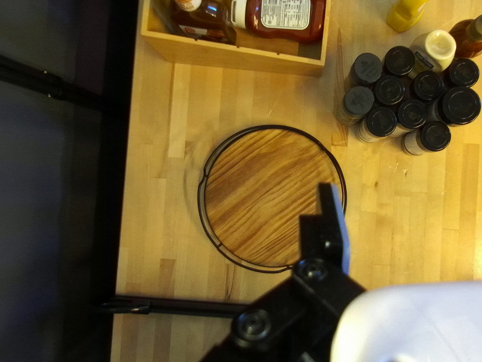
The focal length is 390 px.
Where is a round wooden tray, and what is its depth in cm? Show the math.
Position in the image: (266, 168)
Opposite edges: (216, 247), (316, 139)
Size in the image = √((316 − 216)² + (247 − 139)²) = 147 px
Real size ≈ 24.5 cm
Depth = focal length × real size / size in the image = 390 × 24.5 / 147 = 65.0 cm
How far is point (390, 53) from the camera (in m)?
0.567
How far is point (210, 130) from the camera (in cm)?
67.7
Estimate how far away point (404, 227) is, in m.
0.667
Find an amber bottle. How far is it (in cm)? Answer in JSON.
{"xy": [471, 32], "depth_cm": 53.7}
